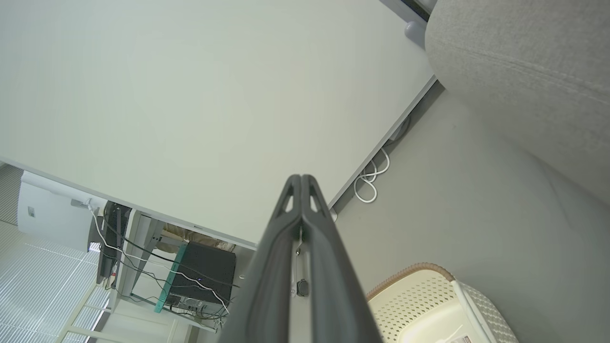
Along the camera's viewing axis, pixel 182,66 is 609mm out.
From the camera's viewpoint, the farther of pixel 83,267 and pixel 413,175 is pixel 83,267.
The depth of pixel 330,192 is 883mm.
